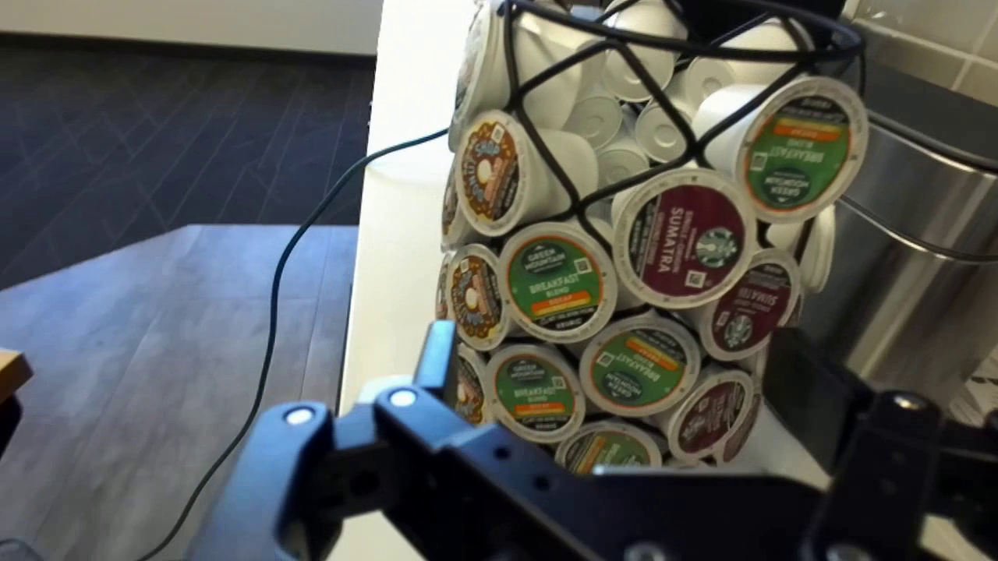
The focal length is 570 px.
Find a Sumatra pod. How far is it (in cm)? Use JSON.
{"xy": [686, 237], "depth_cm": 19.6}
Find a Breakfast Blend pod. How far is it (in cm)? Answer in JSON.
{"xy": [638, 365], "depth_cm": 23.1}
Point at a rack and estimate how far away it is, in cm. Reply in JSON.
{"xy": [695, 147], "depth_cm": 19.7}
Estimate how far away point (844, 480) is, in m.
0.085
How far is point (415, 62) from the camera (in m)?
1.055
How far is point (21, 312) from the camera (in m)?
1.676
